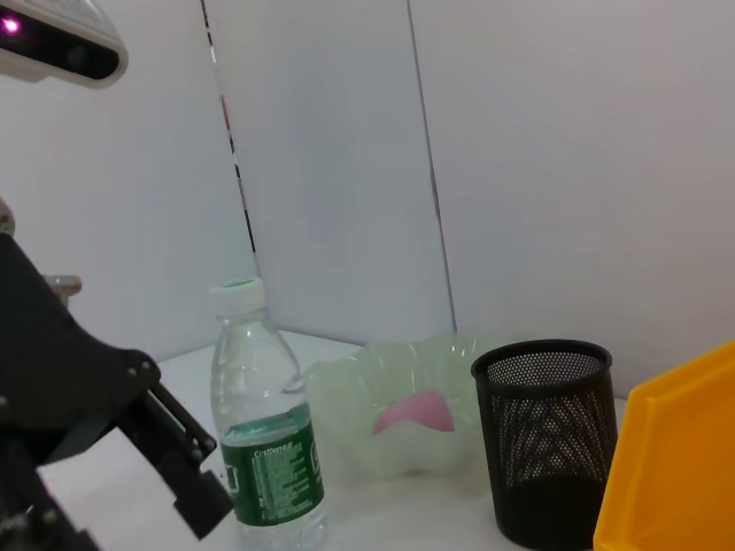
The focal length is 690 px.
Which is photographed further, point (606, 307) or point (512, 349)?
point (606, 307)

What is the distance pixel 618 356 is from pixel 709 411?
0.882 feet

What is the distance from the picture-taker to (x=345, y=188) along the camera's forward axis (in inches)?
32.55

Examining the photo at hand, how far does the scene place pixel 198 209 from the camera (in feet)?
3.232

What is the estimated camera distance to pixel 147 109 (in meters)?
0.935

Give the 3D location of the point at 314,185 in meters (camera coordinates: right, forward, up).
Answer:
(-0.077, 0.875, 0.116)

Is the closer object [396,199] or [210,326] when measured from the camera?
[396,199]

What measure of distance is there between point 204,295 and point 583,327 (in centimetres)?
57.8

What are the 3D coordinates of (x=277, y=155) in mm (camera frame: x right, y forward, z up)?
(-129, 921, 161)

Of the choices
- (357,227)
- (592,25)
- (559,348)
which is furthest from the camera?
(357,227)

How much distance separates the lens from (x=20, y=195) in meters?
0.852

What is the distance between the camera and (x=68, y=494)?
0.592 m

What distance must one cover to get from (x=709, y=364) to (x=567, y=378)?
11.1 cm

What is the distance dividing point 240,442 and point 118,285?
575 millimetres

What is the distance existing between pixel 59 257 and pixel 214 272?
0.207 meters

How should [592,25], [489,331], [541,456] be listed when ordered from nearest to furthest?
[541,456] → [592,25] → [489,331]

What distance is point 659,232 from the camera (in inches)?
21.09

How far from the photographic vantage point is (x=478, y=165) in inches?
25.93

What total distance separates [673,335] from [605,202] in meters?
0.117

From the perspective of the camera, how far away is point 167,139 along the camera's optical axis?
95.2cm

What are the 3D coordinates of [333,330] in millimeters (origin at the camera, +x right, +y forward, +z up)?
(-55, 925, -71)

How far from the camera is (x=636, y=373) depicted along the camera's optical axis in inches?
22.95
